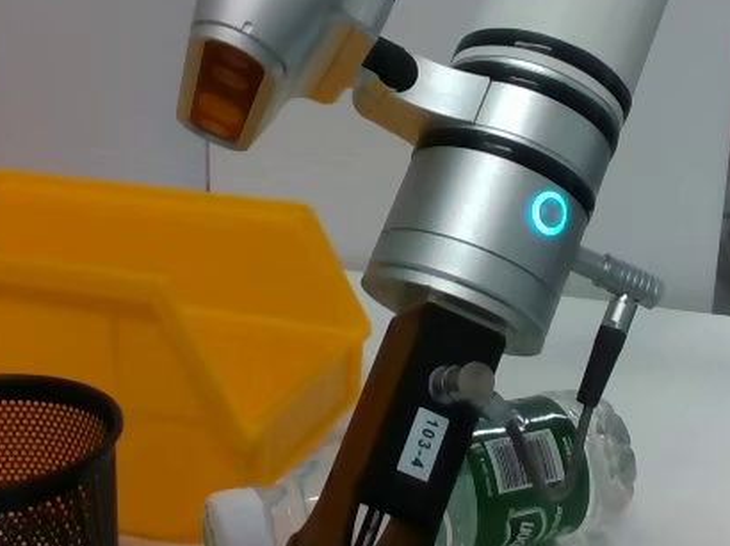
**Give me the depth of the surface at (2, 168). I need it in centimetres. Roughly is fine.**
The surface at (2, 168) sits about 63 cm away.

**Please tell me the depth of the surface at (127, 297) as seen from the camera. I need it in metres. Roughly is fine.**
0.42 m, roughly.

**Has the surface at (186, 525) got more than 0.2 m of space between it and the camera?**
Yep

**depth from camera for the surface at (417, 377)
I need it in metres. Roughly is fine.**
Looks like 0.30 m.

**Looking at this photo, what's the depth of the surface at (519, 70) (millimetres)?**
312 mm or so.

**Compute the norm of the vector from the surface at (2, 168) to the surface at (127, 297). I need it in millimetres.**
Looks like 250 mm.

